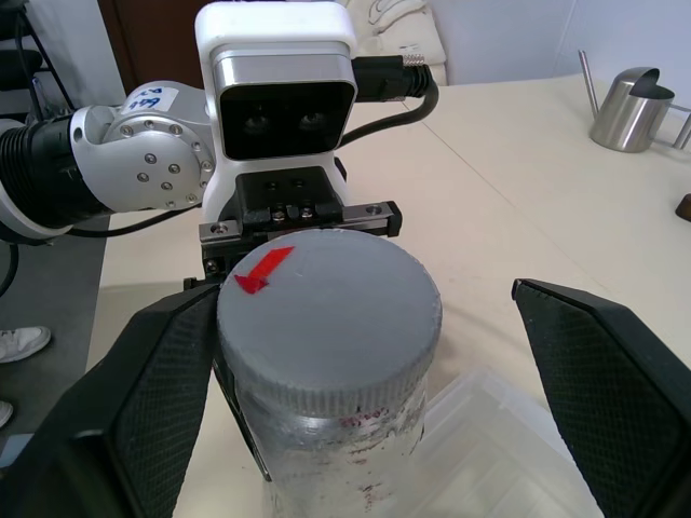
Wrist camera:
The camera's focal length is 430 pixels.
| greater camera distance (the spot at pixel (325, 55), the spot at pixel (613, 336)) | The spot at pixel (325, 55). |
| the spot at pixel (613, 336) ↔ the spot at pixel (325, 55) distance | 98 mm. |
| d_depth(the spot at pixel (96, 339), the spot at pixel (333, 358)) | 219 mm. |
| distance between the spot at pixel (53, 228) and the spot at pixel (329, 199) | 174 mm. |
